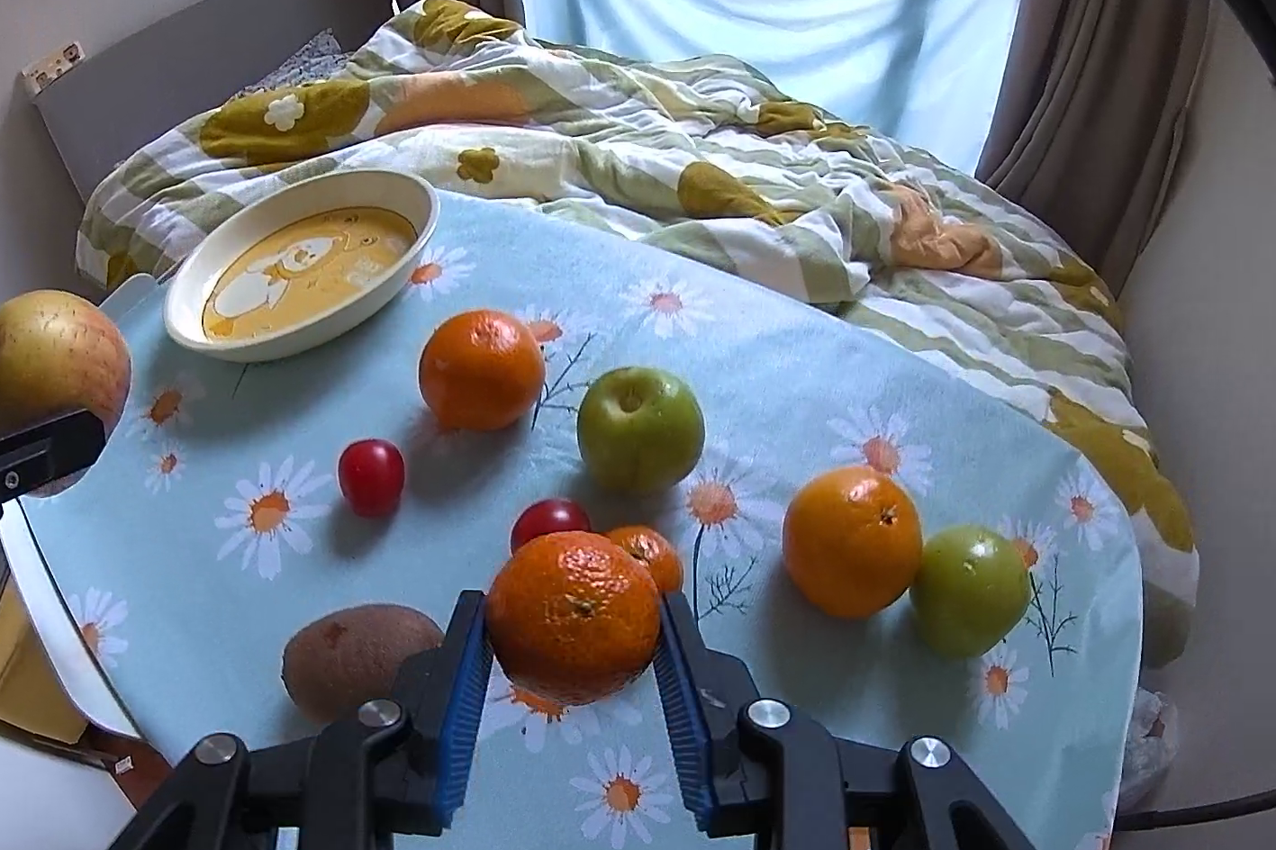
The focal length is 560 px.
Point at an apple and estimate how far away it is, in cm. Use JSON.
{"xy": [638, 421], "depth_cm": 20.4}
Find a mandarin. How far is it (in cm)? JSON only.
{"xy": [574, 620], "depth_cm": 9.7}
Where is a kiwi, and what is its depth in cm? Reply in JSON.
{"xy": [343, 662], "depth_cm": 16.6}
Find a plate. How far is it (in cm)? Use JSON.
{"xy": [358, 267], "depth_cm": 32.9}
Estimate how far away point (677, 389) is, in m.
0.209
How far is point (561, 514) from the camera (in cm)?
20.6
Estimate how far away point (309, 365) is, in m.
0.291
